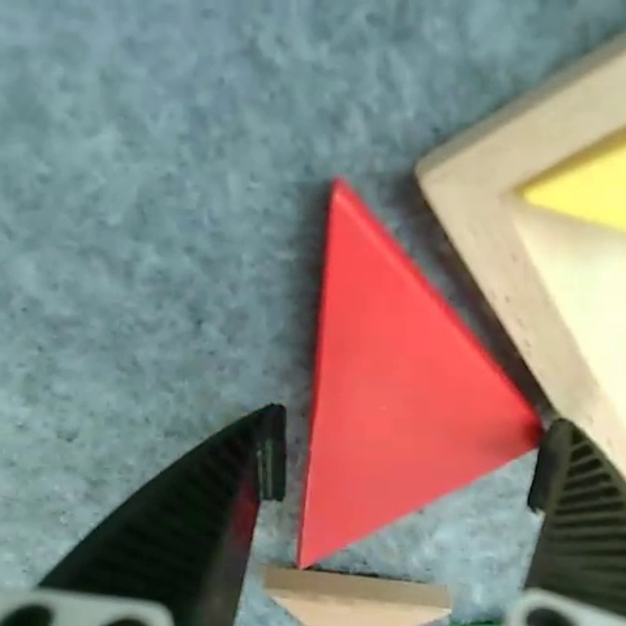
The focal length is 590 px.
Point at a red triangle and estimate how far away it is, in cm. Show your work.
Location: (419, 414)
Endpoints: (316, 373), (517, 392)
Span in the image = sqrt((517 - 316)**2 + (392 - 373)**2) = 202 px
True span ~ 3.7 cm
Distance = focal length * true span / span in the image = 590 * 3.7 / 202 = 10.8 cm
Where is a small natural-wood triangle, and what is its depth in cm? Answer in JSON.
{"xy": [324, 599], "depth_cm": 14.7}
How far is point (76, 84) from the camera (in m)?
0.092
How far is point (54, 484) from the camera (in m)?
0.140
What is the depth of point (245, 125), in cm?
9.4
